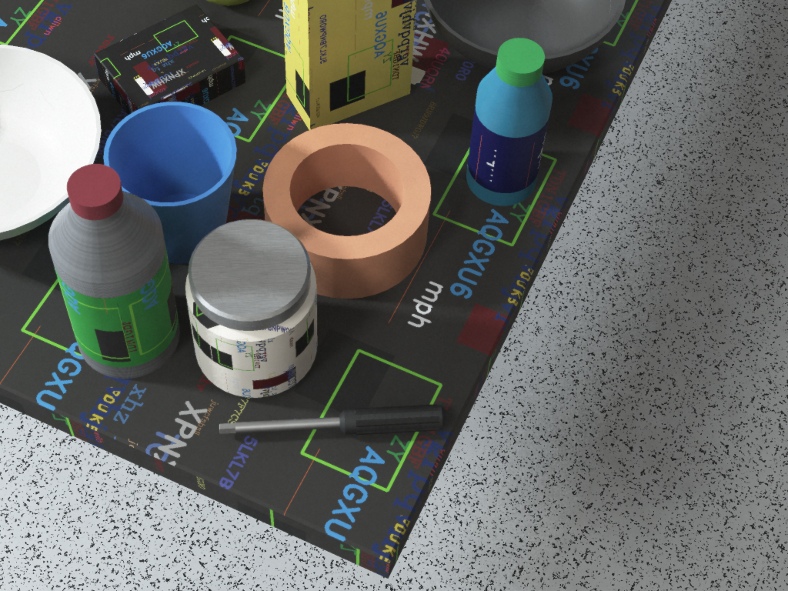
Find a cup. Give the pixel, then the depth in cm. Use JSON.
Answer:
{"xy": [176, 169], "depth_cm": 98.0}

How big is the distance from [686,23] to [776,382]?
59.9 centimetres

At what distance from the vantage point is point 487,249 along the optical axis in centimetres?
98.7

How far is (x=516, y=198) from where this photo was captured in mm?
1003

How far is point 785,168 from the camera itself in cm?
196.2

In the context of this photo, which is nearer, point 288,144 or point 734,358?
point 288,144

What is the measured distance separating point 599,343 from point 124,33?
896 mm

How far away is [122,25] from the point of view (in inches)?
42.67

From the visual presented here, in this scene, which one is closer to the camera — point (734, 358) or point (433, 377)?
point (433, 377)

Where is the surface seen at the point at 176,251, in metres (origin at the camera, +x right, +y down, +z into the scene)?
(-0.145, -0.029, 0.953)

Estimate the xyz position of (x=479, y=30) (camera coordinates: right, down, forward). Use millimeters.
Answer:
(65, -201, 1089)

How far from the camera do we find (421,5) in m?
1.11

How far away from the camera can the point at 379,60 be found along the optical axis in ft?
3.31

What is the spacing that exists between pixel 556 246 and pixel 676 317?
18.0 cm

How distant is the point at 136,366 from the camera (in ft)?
3.00

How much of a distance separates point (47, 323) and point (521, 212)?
0.33m

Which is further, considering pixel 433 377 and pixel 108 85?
pixel 108 85

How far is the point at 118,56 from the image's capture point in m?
1.03
